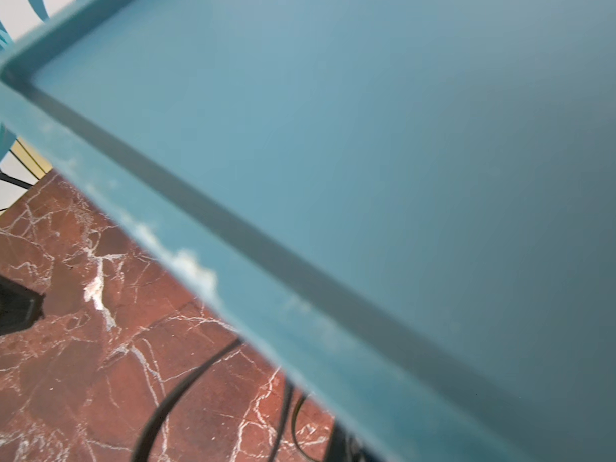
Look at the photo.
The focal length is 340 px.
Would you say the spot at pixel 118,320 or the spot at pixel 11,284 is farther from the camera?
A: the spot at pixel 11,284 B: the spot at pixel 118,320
B
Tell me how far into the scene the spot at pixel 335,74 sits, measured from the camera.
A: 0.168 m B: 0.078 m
B
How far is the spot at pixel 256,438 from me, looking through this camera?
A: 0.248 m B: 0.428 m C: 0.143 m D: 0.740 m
A
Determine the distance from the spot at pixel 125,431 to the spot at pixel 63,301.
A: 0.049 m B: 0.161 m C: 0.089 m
B
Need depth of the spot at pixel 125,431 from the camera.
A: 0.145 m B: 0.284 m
B
